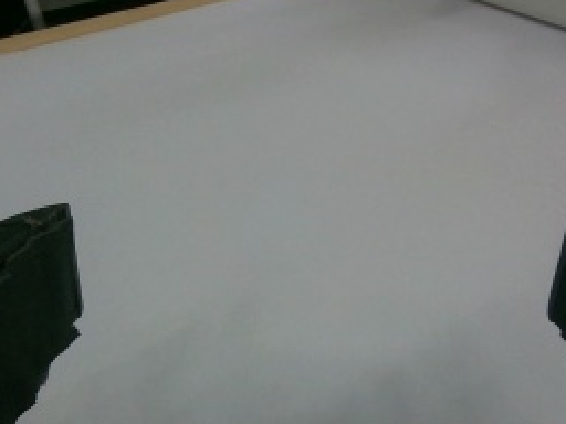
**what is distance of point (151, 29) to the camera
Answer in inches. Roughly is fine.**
About 16 inches.

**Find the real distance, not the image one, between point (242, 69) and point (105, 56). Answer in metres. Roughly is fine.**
About 0.11 metres.

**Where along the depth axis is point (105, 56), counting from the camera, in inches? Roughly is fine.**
About 15 inches.

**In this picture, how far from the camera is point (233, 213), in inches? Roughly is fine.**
About 9 inches.

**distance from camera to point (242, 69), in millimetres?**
About 349 millimetres.

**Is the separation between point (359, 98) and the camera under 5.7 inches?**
No.

